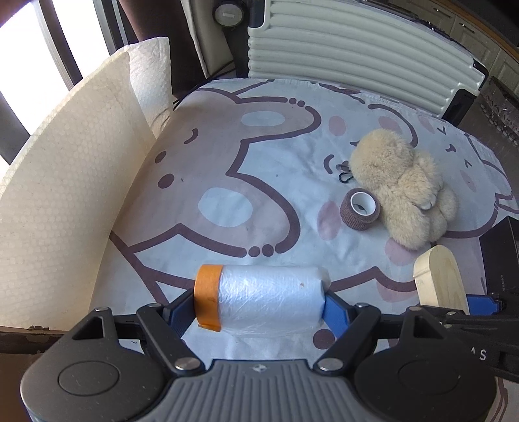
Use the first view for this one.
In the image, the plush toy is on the right.
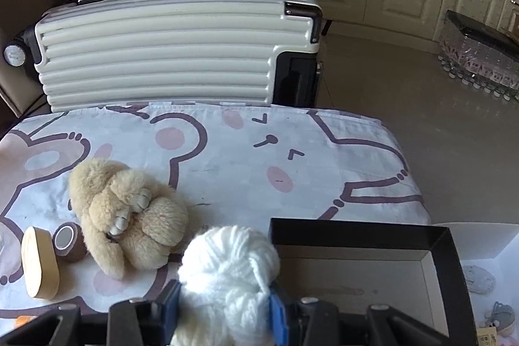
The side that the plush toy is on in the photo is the left.
